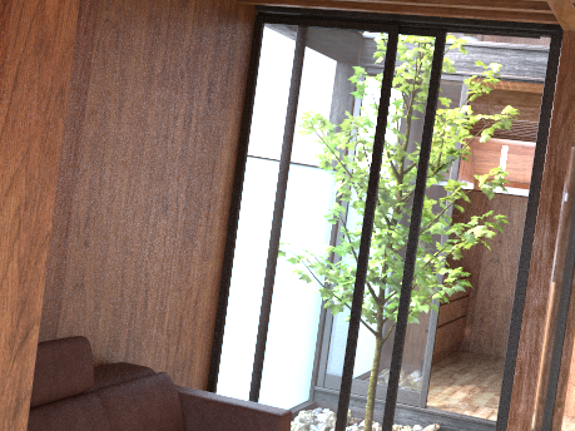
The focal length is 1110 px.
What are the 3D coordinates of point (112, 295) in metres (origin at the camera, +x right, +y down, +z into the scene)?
(-0.75, 0.34, 4.73)

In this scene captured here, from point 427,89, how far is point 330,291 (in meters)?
1.13

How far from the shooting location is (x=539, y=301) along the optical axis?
5.37m

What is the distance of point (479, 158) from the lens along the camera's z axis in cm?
1095

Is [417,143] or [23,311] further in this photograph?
[417,143]

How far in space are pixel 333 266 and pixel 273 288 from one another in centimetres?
35

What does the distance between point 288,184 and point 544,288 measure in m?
1.37

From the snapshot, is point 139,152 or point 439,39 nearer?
point 139,152

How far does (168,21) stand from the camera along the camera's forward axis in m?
4.89

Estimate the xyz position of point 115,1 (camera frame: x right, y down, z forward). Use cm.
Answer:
(-69, -86, 441)

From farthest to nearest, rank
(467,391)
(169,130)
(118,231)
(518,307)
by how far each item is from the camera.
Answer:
(467,391) → (518,307) → (169,130) → (118,231)

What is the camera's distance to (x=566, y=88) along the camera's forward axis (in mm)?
5339

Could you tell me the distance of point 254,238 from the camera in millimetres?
5863

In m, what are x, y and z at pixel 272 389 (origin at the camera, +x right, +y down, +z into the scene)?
(-0.08, 0.91, 5.83)

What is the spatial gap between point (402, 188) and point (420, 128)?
313mm

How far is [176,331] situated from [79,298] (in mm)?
1045

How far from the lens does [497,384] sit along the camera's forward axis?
919cm

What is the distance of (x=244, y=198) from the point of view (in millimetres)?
5886

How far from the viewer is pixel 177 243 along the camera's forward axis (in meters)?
5.30

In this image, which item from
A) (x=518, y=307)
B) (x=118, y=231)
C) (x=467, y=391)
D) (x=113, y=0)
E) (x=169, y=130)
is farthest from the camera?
(x=467, y=391)

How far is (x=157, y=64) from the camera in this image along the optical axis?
4.84m

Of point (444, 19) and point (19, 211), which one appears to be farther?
point (444, 19)

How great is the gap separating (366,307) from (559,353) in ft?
7.02
